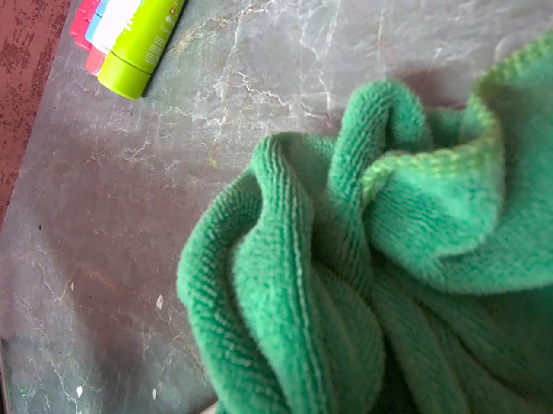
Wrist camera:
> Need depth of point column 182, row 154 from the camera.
19.1 cm
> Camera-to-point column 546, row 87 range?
5.9 cm
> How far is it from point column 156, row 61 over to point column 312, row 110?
16.7 cm
